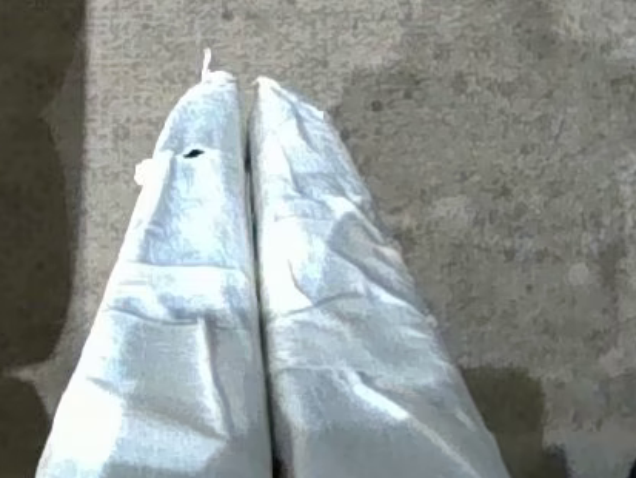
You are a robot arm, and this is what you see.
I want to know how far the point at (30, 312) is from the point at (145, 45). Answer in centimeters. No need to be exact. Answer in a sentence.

The point at (30, 312) and the point at (145, 45) are 17 centimeters apart.

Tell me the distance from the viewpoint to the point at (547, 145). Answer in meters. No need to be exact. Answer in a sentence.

In camera coordinates, the point at (547, 145) has a depth of 0.62 meters.

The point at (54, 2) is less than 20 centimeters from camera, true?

no

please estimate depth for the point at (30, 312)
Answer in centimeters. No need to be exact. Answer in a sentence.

Along the camera's viewing axis, the point at (30, 312) is 57 centimeters out.

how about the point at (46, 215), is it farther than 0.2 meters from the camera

yes

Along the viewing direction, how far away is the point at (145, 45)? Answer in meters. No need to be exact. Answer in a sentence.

Seen from the camera, the point at (145, 45) lies at a depth of 0.57 meters.

